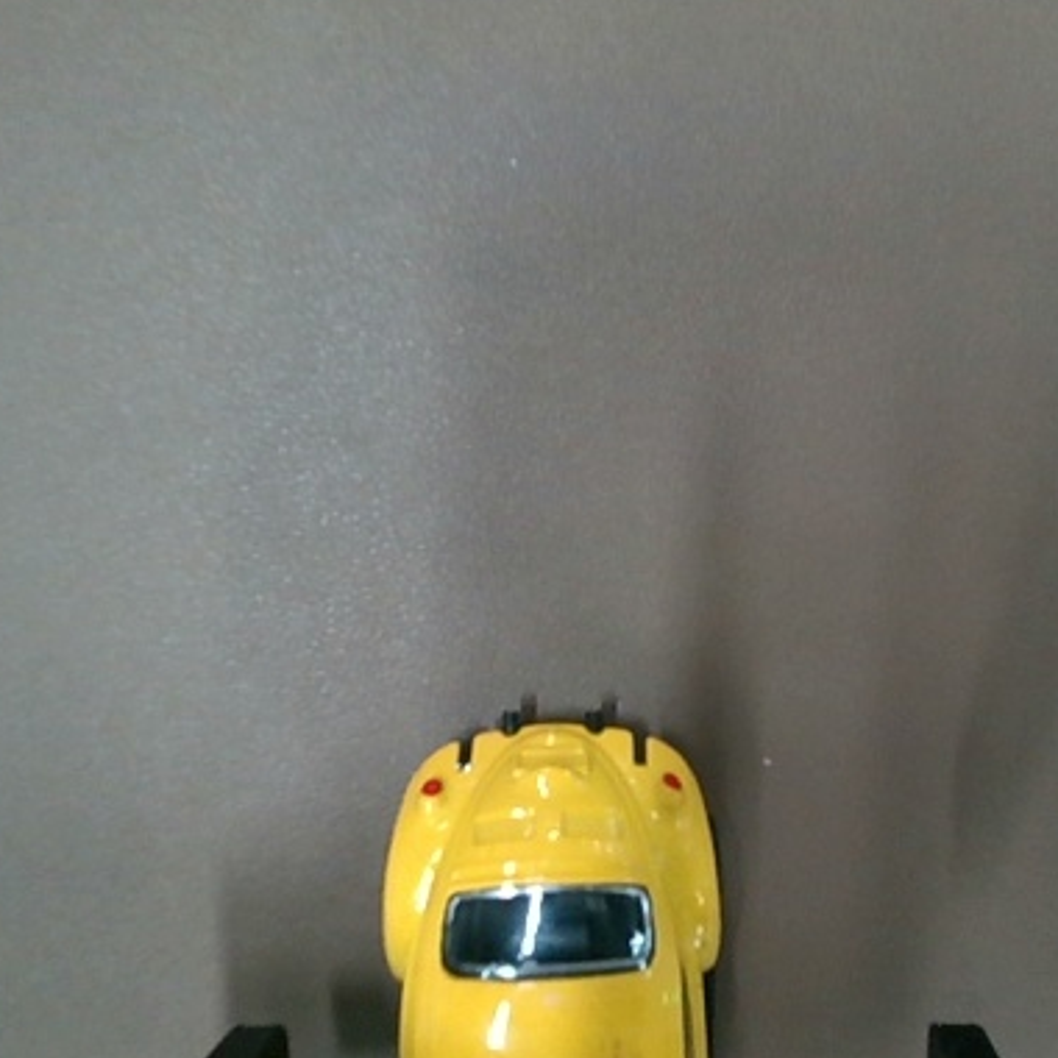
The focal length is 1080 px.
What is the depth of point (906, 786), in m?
0.165
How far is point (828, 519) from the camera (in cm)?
15.8
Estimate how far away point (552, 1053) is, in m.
0.128
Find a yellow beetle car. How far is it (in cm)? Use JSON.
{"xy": [549, 911], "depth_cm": 13.2}
